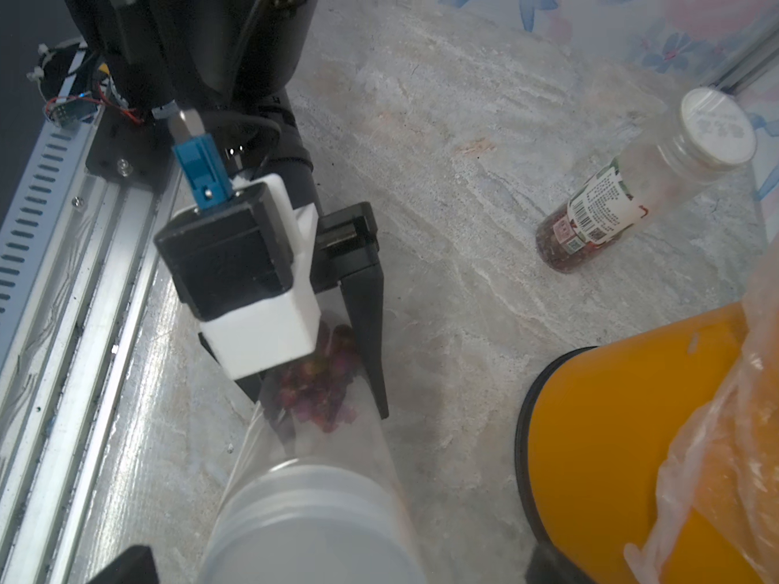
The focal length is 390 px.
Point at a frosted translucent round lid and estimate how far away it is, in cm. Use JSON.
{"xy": [714, 119], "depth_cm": 28.9}
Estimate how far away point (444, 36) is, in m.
0.492
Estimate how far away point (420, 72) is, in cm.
46.9
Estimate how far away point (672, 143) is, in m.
0.286
